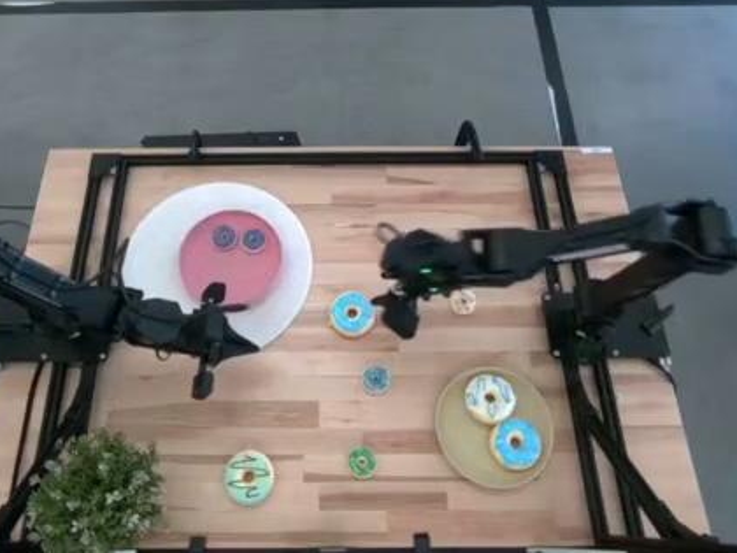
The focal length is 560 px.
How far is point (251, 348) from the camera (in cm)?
92.2
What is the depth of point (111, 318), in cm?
82.5
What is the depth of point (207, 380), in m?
0.843
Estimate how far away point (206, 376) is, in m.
0.844
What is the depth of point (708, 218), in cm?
68.1
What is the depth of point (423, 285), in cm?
86.0
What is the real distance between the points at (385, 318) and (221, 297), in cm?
26.8
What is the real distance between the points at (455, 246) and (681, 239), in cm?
28.2
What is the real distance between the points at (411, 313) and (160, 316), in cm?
37.4
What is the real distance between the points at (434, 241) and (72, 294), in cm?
51.1
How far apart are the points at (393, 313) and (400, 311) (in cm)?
1.2
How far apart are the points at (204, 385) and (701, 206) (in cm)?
71.3
